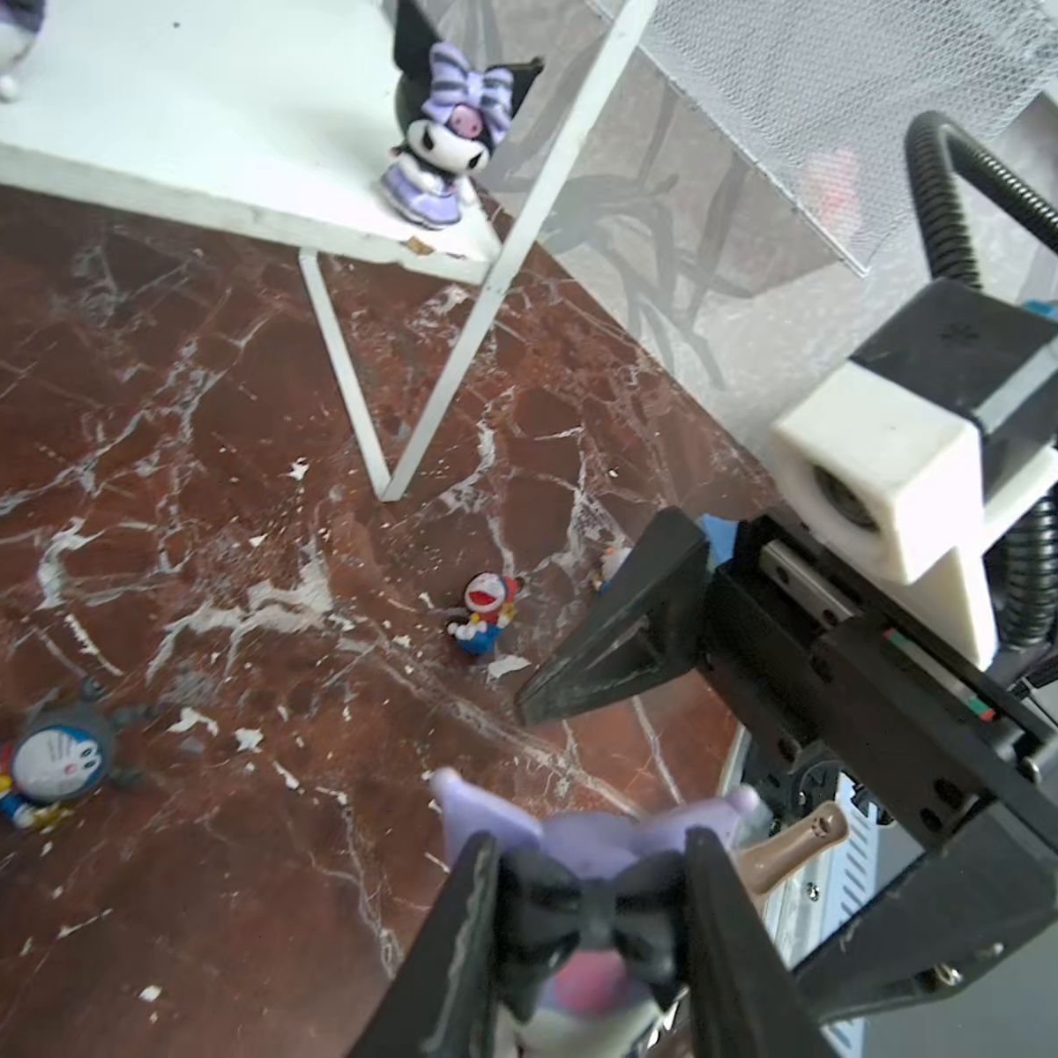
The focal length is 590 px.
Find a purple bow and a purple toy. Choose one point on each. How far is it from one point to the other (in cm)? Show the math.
Purple bow: pixel (459, 85), depth ≈ 19.5 cm
Purple toy: pixel (594, 1011), depth ≈ 8.5 cm
Offset across the image ≈ 20.5 cm
Depth offset = 19.5 - 8.5 = 11.0 cm
Distance = √(offset across the image² + depth offset²) = √(20.5² + 11.0²) = 23.3 cm
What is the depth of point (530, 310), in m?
0.562
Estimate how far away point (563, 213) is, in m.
0.696
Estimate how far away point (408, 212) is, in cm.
22.7
